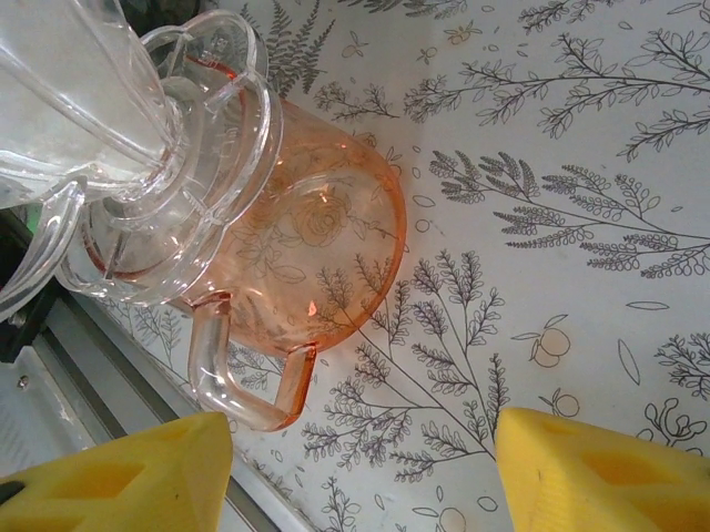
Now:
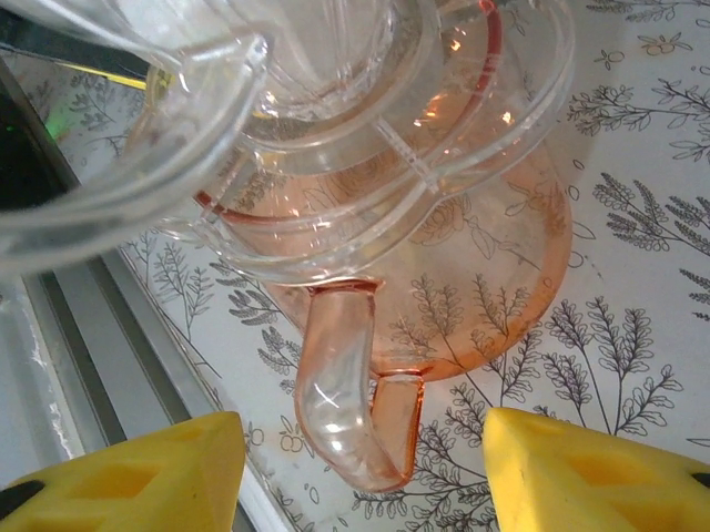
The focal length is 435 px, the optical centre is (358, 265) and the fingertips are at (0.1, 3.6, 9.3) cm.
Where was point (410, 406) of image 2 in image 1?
[299, 368]
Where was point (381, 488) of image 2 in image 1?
[273, 428]
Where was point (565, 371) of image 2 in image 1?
[428, 313]
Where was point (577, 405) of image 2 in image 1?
[439, 335]
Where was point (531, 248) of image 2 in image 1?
[389, 223]
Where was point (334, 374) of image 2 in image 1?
[205, 358]
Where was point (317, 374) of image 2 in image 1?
[197, 360]
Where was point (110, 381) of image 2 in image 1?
[123, 418]
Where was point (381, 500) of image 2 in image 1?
[322, 445]
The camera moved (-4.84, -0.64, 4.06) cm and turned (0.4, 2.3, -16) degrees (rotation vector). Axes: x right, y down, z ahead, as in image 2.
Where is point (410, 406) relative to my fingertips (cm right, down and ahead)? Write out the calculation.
In image 1: (299, 368)
Lens distortion: small
With the camera's turn undone = (299, 368) rotated by (-0.4, -2.3, 16) degrees = (254, 349)
Shift in x = 254 - 410 = -156 px
Pixels from centre = 254 - 358 = -104 px
Depth = (focal length * move right - pixels from centre * move ahead) / shift = (435 * (-4.84) - (-104) * 4.06) / (-156) = (-2105.4 - (-422.24)) / (-156) = -1683.16 / (-156) = 10.8 cm
Right of the camera = (x - centre x) * depth / focal length = (410 - 358) * 10.8 / 435 = 1.3 cm
Down from the camera = (y - centre y) * depth / focal length = (406 - 265) * 10.8 / 435 = 3.5 cm
Offset = (right, down, depth) - fingertips = (1.3, 3.5, 10.8) - (0.1, 3.6, 9.3) = (1.2, -0.1, 1.5) cm
Between the fingers? maybe
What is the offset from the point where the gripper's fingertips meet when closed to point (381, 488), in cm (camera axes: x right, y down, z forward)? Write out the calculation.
In image 1: (273, 428)
Lens distortion: small
With the camera's turn undone = (273, 428) rotated by (-0.4, -2.3, 16) degrees = (212, 401)
Shift in x = 212 - 381 = -169 px
Pixels from centre = 212 - 358 = -146 px
Depth = (focal length * move right - pixels from centre * move ahead) / shift = (435 * (-4.84) - (-146) * 4.06) / (-169) = (-2105.4 - (-592.76)) / (-169) = -1512.64 / (-169) = 9.0 cm
Right of the camera = (x - centre x) * depth / focal length = (381 - 358) * 9.0 / 435 = 0.5 cm
Down from the camera = (y - centre y) * depth / focal length = (488 - 265) * 9.0 / 435 = 4.6 cm
Offset = (right, down, depth) - fingertips = (0.5, 4.6, 9.0) - (0.1, 3.6, 9.3) = (0.4, 1.0, -0.3) cm
Between the fingers? yes
